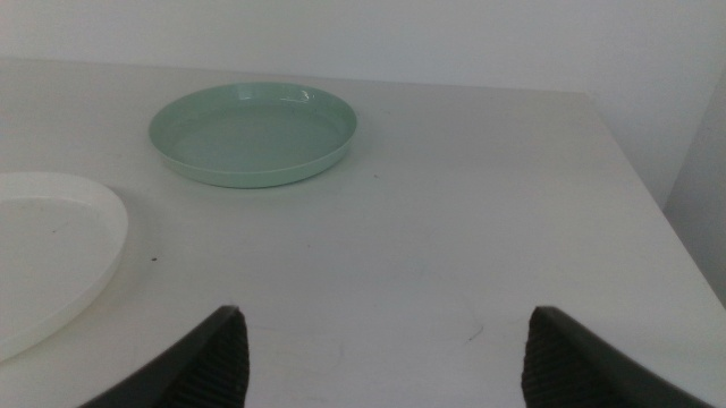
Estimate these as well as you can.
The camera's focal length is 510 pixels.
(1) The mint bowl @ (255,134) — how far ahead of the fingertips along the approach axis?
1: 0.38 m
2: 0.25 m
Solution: 1
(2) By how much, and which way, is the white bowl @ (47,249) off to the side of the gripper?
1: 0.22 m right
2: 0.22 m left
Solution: 2
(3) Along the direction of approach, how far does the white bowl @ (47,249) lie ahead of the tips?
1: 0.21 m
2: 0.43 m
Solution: 1
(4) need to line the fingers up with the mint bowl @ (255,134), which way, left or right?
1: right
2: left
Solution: 2
